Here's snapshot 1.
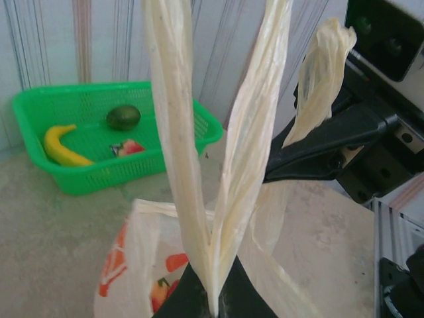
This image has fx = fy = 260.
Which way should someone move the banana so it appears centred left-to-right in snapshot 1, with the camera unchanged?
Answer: right
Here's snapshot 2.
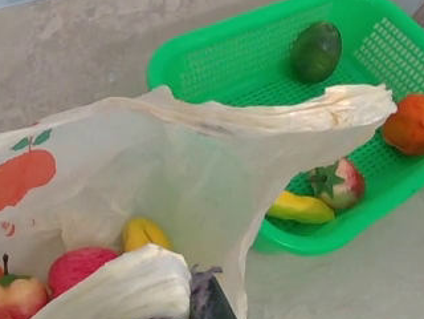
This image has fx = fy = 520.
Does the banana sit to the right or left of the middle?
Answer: right
